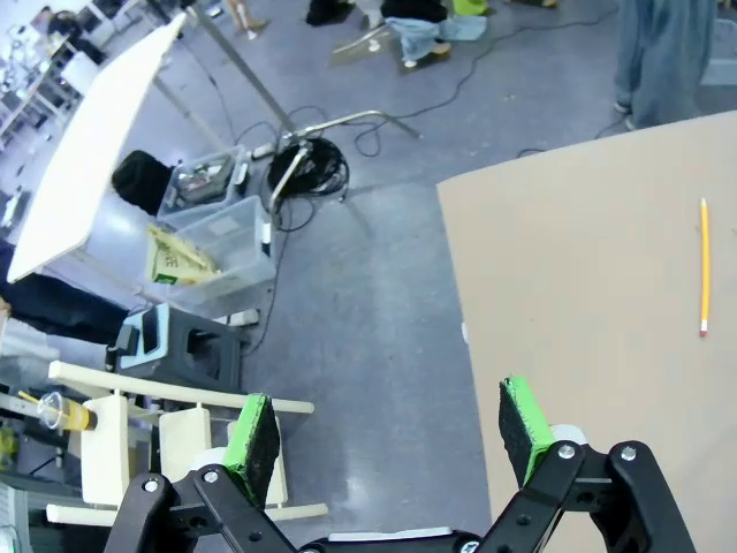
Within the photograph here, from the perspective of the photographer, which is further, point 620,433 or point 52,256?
point 52,256

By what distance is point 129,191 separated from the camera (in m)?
2.005

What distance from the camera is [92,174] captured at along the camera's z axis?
109.8cm

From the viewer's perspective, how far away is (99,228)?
8.666 feet

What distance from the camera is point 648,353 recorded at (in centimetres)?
37.6

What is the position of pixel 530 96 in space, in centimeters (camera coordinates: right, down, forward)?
(72.6, -83.1, 164.6)

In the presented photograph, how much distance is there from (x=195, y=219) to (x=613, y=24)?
2437 mm

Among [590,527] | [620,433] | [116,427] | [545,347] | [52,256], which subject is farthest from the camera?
[52,256]

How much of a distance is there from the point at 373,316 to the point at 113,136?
112.8 cm

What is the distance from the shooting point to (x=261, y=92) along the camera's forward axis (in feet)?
4.978

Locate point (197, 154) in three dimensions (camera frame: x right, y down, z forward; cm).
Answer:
(-110.8, -82.6, 247.7)

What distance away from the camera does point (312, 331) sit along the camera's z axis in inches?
63.47

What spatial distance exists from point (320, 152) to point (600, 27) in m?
1.637

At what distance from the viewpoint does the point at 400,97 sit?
1.937m

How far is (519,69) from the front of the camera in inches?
67.95

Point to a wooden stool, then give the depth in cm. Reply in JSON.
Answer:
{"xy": [173, 426], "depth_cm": 104.1}

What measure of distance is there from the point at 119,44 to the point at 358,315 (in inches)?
217.96

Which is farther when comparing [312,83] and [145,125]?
[145,125]
